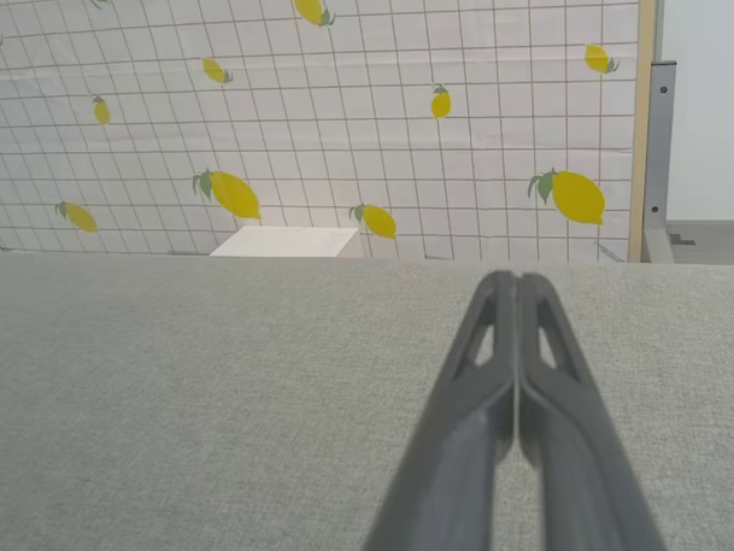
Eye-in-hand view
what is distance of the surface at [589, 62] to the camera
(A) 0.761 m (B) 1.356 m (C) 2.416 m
(A)
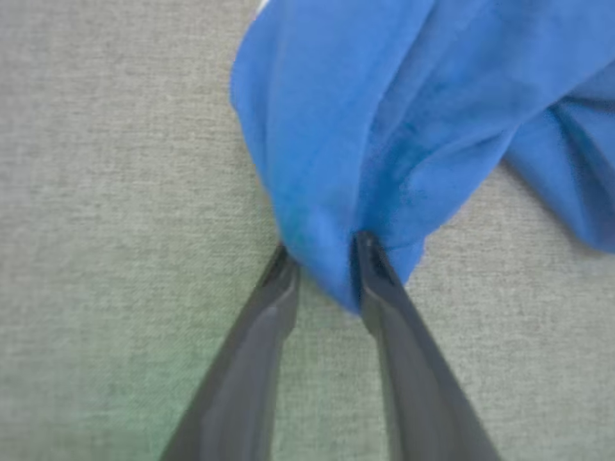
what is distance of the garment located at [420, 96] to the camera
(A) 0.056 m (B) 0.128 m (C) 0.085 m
(C)
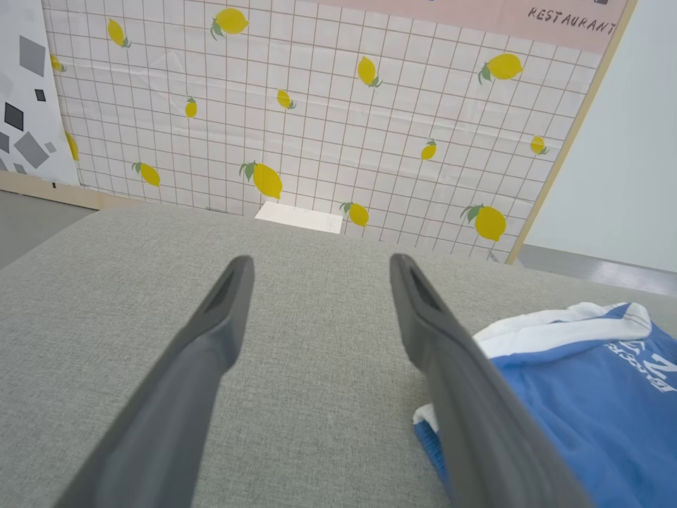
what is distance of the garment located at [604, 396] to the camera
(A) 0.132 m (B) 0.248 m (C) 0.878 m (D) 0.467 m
(B)
